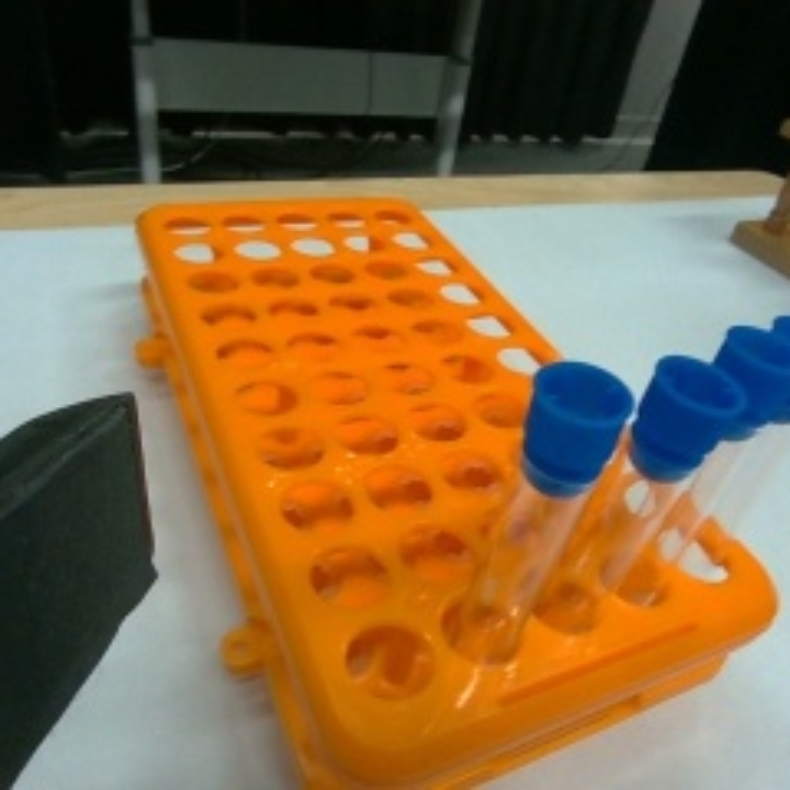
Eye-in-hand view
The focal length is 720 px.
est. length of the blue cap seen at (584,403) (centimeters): 2.2
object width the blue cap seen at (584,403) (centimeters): 1.4
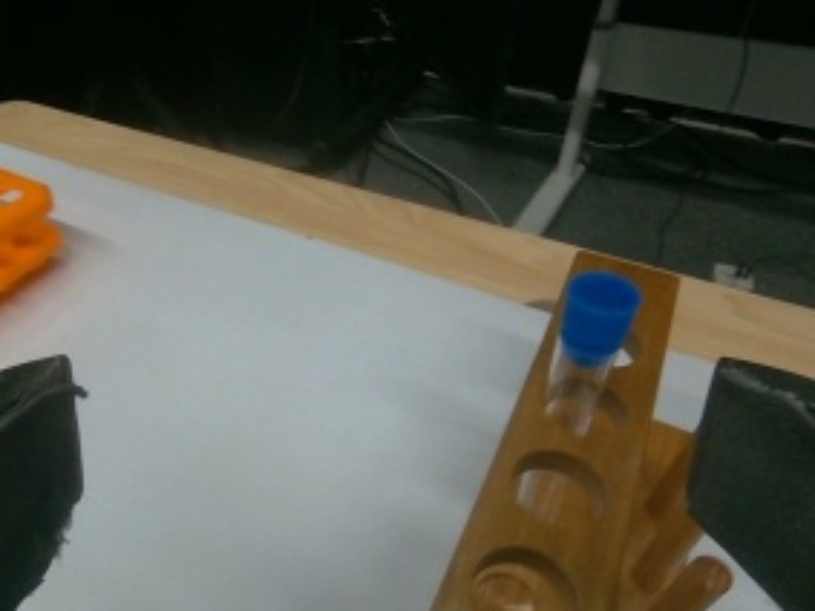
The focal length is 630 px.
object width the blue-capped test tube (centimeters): 1.5
